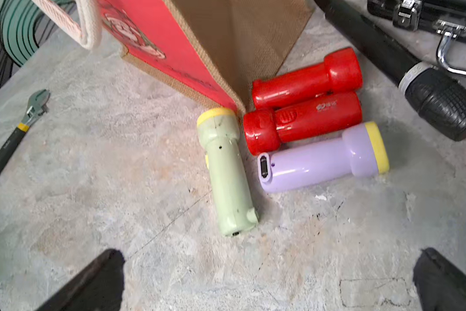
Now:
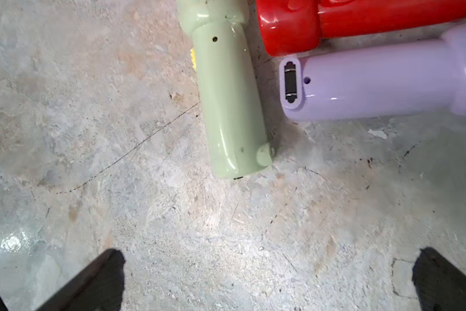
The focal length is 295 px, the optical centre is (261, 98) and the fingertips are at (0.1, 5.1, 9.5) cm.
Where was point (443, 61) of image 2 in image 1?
[342, 148]
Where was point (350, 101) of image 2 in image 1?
[298, 174]
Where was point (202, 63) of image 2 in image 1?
[212, 162]
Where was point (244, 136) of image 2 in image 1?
[239, 202]
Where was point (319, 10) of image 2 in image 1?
[276, 127]
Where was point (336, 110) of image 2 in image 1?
[291, 180]
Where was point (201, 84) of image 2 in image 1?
[212, 175]
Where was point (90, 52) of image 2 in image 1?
[134, 167]
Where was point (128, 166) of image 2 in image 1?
[157, 245]
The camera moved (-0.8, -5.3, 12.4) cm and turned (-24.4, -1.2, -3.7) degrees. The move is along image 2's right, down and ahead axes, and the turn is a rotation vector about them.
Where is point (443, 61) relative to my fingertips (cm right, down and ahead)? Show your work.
Match in image 1: (342, 148)
Lens distortion: small
Corrected for the turn = (342, 148) rotated by (24.4, 1.2, 3.7) degrees = (351, 26)
Disparity in x = 351 − 443 = -92 px
Pixels from centre = 351 − 261 = 90 px
Depth = (focal length × move right − pixels from centre × move ahead) ÷ disparity = (295 × (-0.8) − 90 × 12.4) ÷ (-92) = (-236 − 1116) ÷ (-92) = -1352 ÷ (-92) = 14.7 cm
Right of the camera ≈ 9.0 cm
Down from the camera ≈ -1.7 cm
Offset = (right, down, depth) − fingertips = (9.0, -1.7, 14.7) − (0.1, 5.1, 9.5) = (8.9, -6.8, 5.2) cm
If I closed now, would that point be between the fingertips? no
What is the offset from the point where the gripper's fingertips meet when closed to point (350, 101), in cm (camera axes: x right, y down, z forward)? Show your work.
Match in image 1: (298, 174)
Lens distortion: small, but non-square pixels can throw off triangulation
Estimated depth ≈ 16.0 cm
Right of the camera = (x − centre x) × depth ÷ focal length = (350 − 261) × 16.0 ÷ 295 = 4.8 cm
Down from the camera = (y − centre y) × depth ÷ focal length = (101 − 98) × 16.0 ÷ 295 = 0.2 cm
Offset = (right, down, depth) − fingertips = (4.8, 0.2, 16.0) − (0.1, 5.1, 9.5) = (4.7, -4.9, 6.5) cm
If I closed now, would that point be between the fingertips? no
